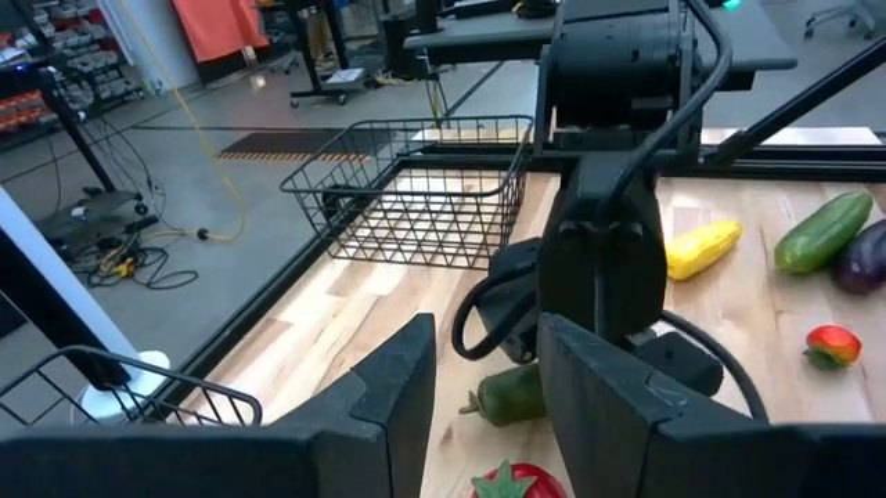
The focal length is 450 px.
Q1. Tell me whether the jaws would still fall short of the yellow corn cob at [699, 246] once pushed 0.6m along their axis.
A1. No.

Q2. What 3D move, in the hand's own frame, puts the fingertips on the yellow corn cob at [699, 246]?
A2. Right: 0.254m, down: 0.098m and forward: 0.347m.

